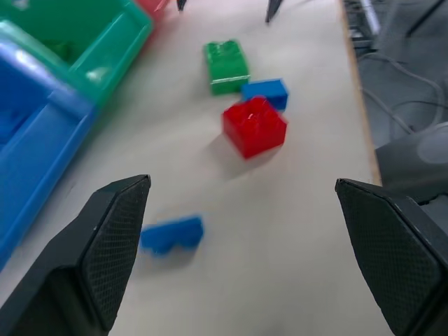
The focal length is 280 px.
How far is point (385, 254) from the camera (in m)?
0.07
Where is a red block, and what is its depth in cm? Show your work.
Pixel: (254, 126)
Endpoints: (228, 136), (281, 115)
Span in pixels = √((281 − 228)² + (136 − 115)²) = 57 px
Physical span ≈ 3.9 cm
Distance = focal length × physical span / span in pixels = 280 × 3.9 / 57 = 19.2 cm
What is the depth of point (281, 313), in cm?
12.2
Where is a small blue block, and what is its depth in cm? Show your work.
Pixel: (273, 89)
Endpoints: (241, 88), (287, 95)
Span in pixels = √((287 − 241)² + (95 − 88)²) = 47 px
Physical span ≈ 3.6 cm
Distance = focal length × physical span / span in pixels = 280 × 3.6 / 47 = 21.4 cm
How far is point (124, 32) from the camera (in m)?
0.23
